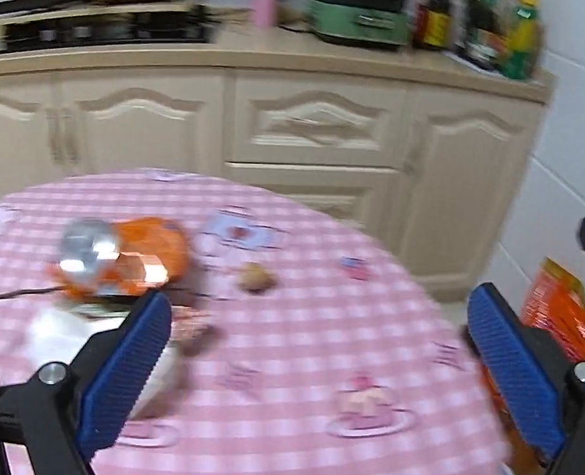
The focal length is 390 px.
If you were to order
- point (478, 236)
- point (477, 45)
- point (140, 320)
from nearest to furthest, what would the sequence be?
point (140, 320) < point (477, 45) < point (478, 236)

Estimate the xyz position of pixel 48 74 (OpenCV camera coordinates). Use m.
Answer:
(-0.551, -0.336, 0.694)

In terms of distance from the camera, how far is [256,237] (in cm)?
38.3

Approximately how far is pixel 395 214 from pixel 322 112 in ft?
1.148

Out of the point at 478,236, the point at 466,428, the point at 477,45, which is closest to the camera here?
the point at 466,428

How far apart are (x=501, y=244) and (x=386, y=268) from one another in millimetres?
928

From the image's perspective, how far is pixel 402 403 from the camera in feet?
0.803

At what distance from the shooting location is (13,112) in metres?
0.730

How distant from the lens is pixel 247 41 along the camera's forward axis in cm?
81.9

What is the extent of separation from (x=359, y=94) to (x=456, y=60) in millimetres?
351

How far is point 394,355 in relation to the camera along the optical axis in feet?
0.915

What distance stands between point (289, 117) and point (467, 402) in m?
0.705

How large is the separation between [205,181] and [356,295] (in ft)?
0.759

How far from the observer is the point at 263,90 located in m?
0.780

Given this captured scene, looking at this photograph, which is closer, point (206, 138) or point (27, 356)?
point (27, 356)

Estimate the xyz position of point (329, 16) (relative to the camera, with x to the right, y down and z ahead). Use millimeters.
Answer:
(83, -525, 834)

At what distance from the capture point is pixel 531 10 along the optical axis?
73.4cm

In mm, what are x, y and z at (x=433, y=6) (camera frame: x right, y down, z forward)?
(401, -650, 929)

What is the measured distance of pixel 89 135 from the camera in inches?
31.20

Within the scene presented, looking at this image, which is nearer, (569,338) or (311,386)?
(311,386)

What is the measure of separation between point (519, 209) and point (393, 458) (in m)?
1.016

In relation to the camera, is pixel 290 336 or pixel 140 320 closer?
pixel 140 320

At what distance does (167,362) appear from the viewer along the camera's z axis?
24.4cm
